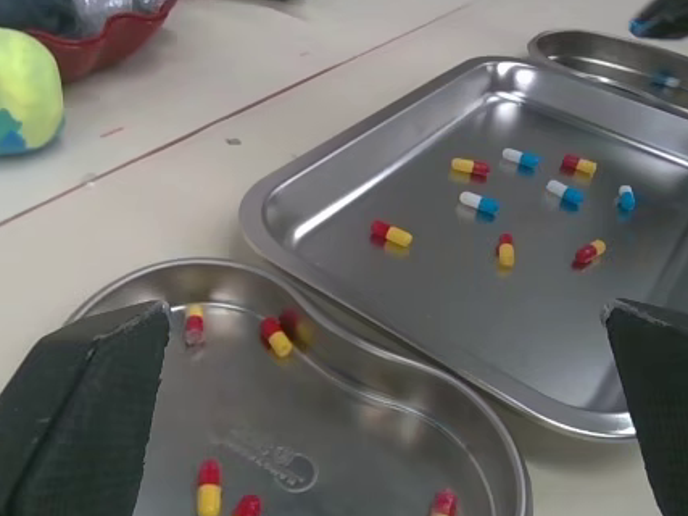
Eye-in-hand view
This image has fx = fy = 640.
Point <263, 486> or point <226, 324>: which one is nearer the camera? Point <263, 486>.
Say how far point <422, 320> is from point <150, 250>. Report lengths in m. About 0.132m.
Report the point-to-point distance between point <593, 184> and point <263, 486>. Report lengths in m. About 0.285m.
So which is further, point <577, 263> or point <609, 449>? Point <577, 263>.
Find the depth of point <150, 250>. Report lengths in m. About 0.299m.
